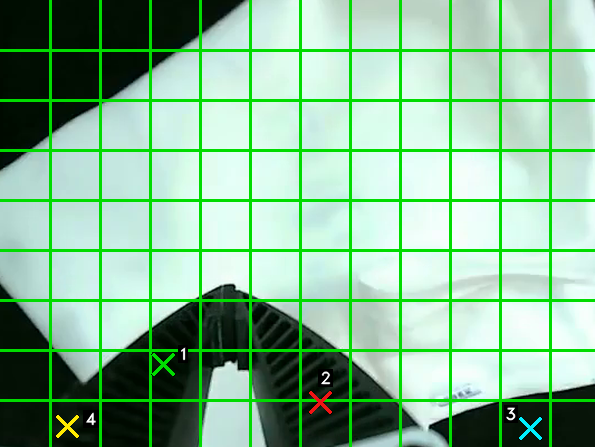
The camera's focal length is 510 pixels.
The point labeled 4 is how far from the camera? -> roughly 3.3 inches
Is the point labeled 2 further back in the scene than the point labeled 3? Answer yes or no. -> no
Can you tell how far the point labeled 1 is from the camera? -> roughly 3.9 inches
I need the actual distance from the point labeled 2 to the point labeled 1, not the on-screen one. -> roughly 1.2 inches
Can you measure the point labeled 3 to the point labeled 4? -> roughly 7.1 inches
